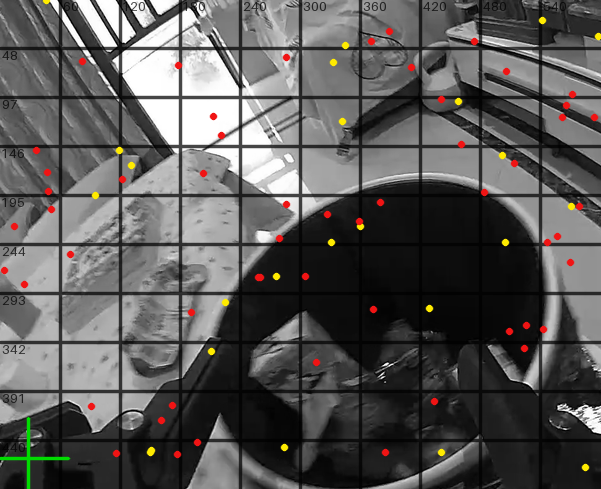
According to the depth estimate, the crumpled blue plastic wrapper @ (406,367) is 20.5 centimetres from the camera.
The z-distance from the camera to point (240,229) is 41.6 centimetres.
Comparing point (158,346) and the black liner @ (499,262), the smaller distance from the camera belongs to the black liner @ (499,262).
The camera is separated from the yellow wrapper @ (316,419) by 20.8 centimetres.
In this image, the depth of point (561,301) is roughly 12.9 centimetres.
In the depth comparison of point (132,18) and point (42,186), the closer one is point (42,186).
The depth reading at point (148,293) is 29.9 centimetres.
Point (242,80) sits 340.9 centimetres from the camera.
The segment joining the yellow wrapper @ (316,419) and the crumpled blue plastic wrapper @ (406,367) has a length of 6.1 centimetres.
